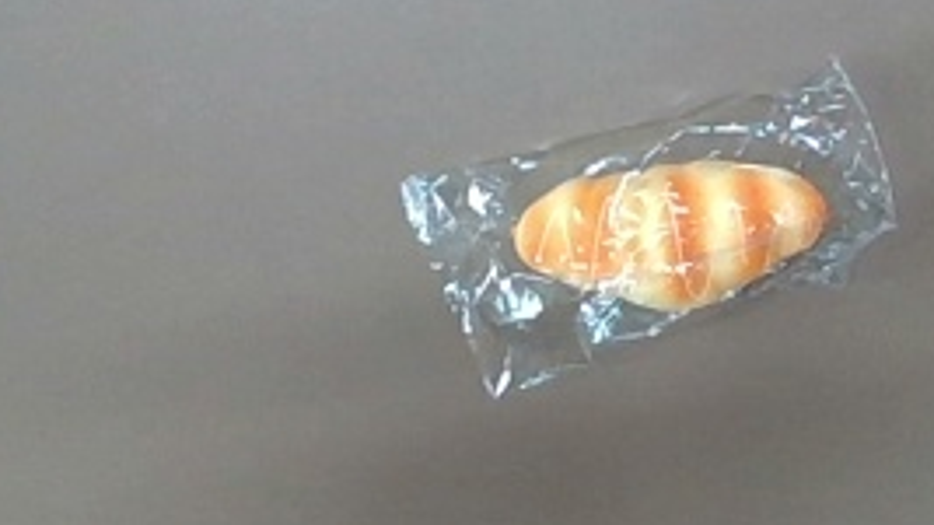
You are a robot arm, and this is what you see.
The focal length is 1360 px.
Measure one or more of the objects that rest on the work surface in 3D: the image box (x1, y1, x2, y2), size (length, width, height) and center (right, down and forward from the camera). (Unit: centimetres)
1. plastic wrapped bread: [402, 63, 896, 396]; [19.9, 9.9, 3.8]; [8.2, -1.5, 57.5] cm

